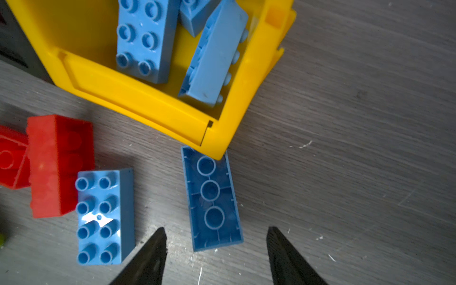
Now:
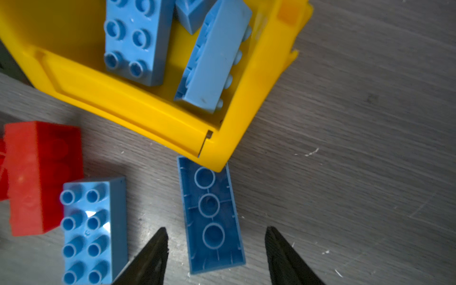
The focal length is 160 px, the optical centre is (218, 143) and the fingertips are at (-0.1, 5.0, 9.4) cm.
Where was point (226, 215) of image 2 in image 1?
[226, 200]
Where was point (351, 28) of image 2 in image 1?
[341, 30]
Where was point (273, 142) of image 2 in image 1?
[269, 135]
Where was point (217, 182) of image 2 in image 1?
[217, 171]
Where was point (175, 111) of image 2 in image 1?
[179, 104]
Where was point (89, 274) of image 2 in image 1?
[101, 254]
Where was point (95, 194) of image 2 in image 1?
[107, 181]
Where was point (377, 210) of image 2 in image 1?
[367, 199]
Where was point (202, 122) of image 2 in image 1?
[204, 114]
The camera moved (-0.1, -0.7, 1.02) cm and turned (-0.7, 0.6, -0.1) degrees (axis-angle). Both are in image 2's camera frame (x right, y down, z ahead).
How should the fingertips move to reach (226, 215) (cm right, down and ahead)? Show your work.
Same point in image 1: (226, 200)
Lens distortion: small
With the camera's turn undone = (226, 200) rotated by (0.7, -0.6, 0.1) degrees = (224, 198)
Shift in y = 198 - 215 = -17 px
Pixels from centre = 198 - 143 = 55 px
Depth = (focal length · move down - pixels from centre · move ahead) / shift = (160 · (-0.7) - 55 · 1.02) / (-17) = (-112 - 56.1) / (-17) = -168.1 / (-17) = 9.9 cm
Right of the camera ≈ 0.5 cm
Down from the camera ≈ 4.1 cm
Offset = (right, down, depth) - fingertips = (0.5, 4.1, 9.9) - (-0.1, 5.0, 9.4) = (0.6, -0.9, 0.5) cm
Between the fingers? maybe
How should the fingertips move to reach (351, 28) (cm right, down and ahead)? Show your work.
Same point in image 1: (341, 30)
Lens distortion: small
With the camera's turn undone = (341, 30) rotated by (0.7, -0.6, 0.1) degrees = (340, 28)
Shift in x = 340 - 351 = -11 px
Pixels from centre = 340 - 218 = 122 px
Depth = (focal length · move right - pixels from centre · move ahead) / shift = (160 · (-0.1) - 122 · 1.02) / (-11) = (-16 - 124.44) / (-11) = -140.44 / (-11) = 12.8 cm
Right of the camera ≈ 10.7 cm
Down from the camera ≈ -8.7 cm
Offset = (right, down, depth) - fingertips = (10.7, -8.7, 12.8) - (-0.1, 5.0, 9.4) = (10.8, -13.7, 3.4) cm
Between the fingers? no
